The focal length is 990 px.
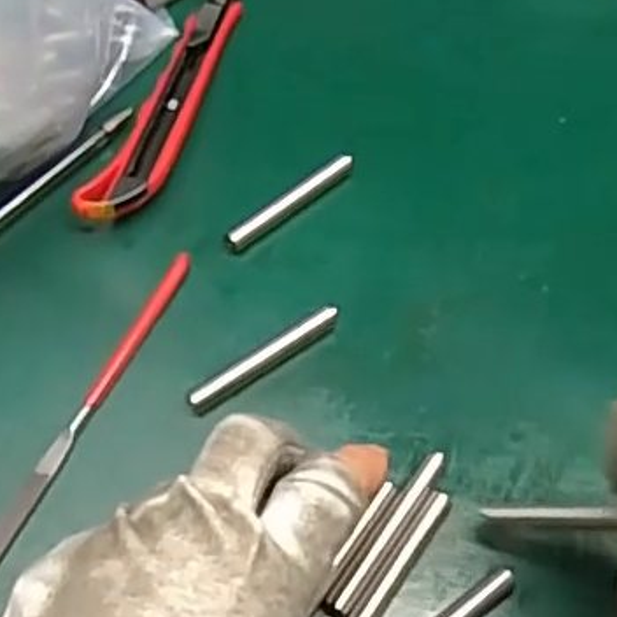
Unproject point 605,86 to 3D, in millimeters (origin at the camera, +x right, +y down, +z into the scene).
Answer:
(123, -92, 408)

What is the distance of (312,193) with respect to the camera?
365mm

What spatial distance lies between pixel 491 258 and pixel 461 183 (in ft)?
0.118

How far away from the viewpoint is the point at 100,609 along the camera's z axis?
0.757 ft

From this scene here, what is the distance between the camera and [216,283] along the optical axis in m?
0.348

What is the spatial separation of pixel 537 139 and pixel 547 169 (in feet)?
0.052

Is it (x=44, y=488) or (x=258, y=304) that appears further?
(x=258, y=304)

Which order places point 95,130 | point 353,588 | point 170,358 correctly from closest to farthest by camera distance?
point 353,588 → point 170,358 → point 95,130

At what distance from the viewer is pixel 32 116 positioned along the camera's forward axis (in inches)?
12.88

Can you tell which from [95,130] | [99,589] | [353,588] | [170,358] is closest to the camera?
[99,589]

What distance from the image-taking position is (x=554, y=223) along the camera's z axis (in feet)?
1.208

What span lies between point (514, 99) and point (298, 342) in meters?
0.152

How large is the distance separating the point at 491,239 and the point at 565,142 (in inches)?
2.34

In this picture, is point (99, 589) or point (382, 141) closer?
point (99, 589)

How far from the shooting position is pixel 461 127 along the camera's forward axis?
0.396m

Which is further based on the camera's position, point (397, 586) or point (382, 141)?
point (382, 141)

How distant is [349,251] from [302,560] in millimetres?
144

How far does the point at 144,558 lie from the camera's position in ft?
0.775

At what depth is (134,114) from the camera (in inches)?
14.93

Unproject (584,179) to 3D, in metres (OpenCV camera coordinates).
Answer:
(0.106, -0.050, 0.380)

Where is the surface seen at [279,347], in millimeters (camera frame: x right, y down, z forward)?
(-10, 13, 328)

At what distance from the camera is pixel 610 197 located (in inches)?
14.86

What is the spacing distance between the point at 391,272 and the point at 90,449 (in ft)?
0.401
